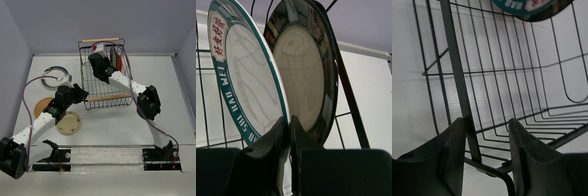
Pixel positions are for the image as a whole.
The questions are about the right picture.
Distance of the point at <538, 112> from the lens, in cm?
41.4 centimetres.
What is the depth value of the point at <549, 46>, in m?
0.489 metres.
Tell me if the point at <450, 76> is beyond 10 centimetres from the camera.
Yep.
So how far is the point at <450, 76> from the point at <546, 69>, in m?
0.268 metres.
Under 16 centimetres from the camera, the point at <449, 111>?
Nope.
